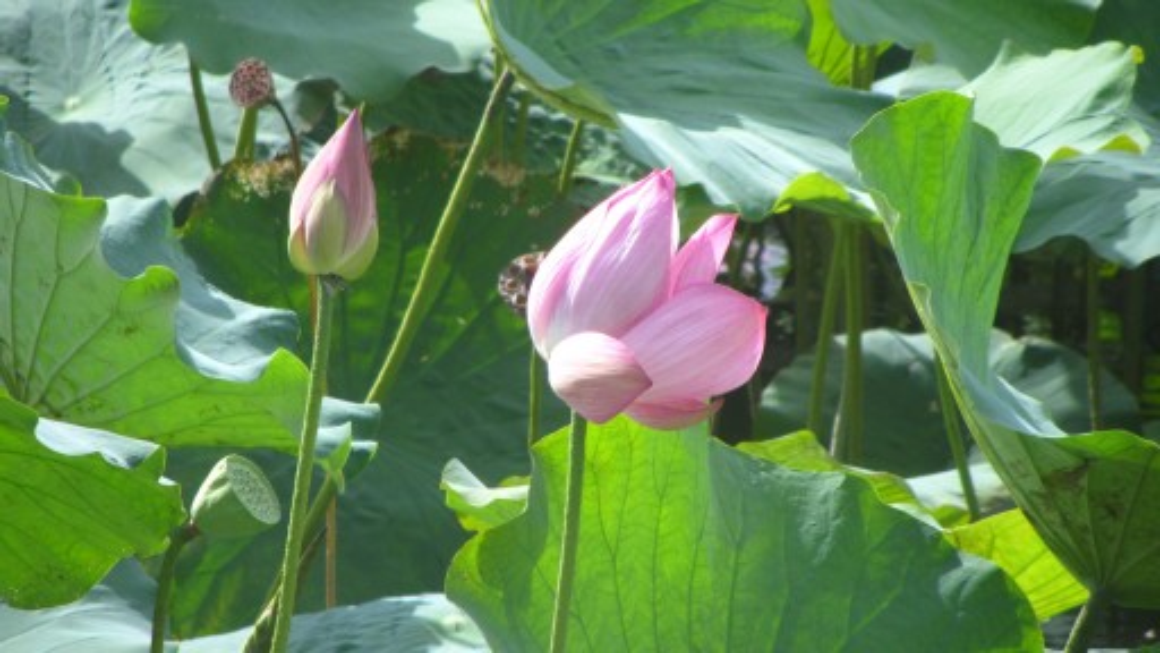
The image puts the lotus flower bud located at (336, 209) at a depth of 2.2 m.
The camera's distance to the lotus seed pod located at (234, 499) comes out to 2.3 m.
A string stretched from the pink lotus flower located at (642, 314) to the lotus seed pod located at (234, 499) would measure 0.4 m.
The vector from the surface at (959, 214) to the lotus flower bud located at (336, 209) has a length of 0.7 m.
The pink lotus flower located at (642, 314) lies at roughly 2.1 m from the camera.
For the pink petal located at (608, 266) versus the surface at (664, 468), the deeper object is the surface at (664, 468).
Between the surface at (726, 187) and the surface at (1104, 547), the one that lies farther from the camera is the surface at (726, 187).
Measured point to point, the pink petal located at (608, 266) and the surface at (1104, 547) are 0.8 m apart.
